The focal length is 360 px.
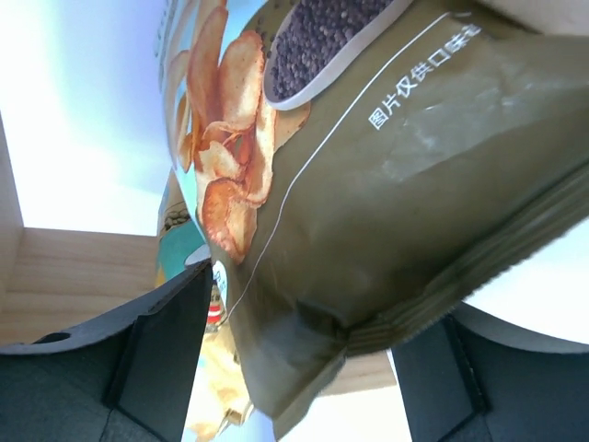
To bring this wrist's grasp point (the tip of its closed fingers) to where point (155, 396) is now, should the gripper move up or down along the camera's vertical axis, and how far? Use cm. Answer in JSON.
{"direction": "down", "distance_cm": 2.5}

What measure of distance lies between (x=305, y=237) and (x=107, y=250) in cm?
36.2

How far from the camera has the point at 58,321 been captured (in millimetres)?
331

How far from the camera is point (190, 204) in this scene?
0.175 meters

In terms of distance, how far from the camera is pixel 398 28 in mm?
83

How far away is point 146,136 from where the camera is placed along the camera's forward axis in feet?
1.543

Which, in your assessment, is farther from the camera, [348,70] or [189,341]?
[189,341]

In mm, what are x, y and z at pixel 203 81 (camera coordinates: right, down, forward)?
(-37, -56, 139)

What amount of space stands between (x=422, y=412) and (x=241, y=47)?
12.4 centimetres

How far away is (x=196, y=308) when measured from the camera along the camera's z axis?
5.03 inches

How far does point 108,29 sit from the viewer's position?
35.9 cm

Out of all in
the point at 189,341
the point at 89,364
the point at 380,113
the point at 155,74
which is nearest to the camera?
the point at 89,364

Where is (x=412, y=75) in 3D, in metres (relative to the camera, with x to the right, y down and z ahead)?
(0.026, -0.033, 0.080)

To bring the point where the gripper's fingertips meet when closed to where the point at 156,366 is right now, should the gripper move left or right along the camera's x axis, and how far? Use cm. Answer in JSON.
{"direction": "left", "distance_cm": 3.5}

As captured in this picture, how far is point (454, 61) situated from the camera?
7.5 centimetres

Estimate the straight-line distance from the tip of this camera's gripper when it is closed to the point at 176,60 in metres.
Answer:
0.107

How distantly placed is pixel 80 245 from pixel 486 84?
1.372ft

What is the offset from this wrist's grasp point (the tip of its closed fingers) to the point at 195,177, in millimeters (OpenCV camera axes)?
(-43, -40, 9)

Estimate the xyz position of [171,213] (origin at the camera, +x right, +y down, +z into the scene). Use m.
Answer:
(-0.096, -0.009, 0.273)

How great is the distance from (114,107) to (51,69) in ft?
0.229

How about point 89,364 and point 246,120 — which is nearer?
point 89,364

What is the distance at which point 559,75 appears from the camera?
0.215ft

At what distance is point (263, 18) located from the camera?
0.108 m

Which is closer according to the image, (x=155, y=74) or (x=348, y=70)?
(x=348, y=70)

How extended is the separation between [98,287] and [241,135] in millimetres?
316

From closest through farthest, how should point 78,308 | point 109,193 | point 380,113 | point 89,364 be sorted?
point 89,364 → point 380,113 → point 78,308 → point 109,193

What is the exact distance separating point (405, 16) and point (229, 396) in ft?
0.789
